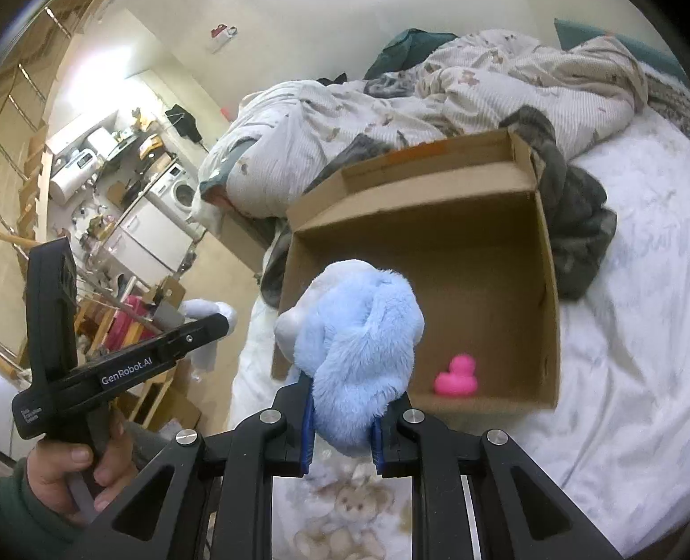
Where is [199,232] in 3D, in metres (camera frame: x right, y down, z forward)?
(-1.623, -0.551, 2.742)

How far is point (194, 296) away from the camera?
1950mm

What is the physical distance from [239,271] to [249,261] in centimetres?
63.3

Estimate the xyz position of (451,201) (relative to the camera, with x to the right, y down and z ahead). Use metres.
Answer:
(0.100, -0.075, 0.237)

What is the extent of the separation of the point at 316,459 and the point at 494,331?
263 millimetres

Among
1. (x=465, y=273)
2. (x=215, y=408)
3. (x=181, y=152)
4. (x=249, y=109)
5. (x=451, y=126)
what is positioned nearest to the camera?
(x=465, y=273)

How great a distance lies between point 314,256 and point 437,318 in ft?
0.59

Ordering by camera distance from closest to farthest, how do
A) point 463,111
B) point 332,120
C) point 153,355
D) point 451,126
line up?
1. point 153,355
2. point 463,111
3. point 451,126
4. point 332,120

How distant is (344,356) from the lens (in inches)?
3.57

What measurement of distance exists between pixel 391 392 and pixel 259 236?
0.68m

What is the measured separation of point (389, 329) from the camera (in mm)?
98

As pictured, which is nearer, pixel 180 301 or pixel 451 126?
pixel 451 126

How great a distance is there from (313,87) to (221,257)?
1655 mm

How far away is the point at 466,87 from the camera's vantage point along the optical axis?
1.259 feet

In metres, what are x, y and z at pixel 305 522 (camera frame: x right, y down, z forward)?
(-0.047, 0.290, 0.230)

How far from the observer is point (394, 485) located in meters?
0.23

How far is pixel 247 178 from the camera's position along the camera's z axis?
568mm

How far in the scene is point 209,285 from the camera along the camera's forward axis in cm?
191.7

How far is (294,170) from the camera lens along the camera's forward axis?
56.4 centimetres

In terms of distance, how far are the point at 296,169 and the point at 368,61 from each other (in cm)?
121.5

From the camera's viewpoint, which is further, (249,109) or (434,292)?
(249,109)

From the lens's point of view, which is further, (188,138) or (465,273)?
(188,138)

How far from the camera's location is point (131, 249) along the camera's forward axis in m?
1.95
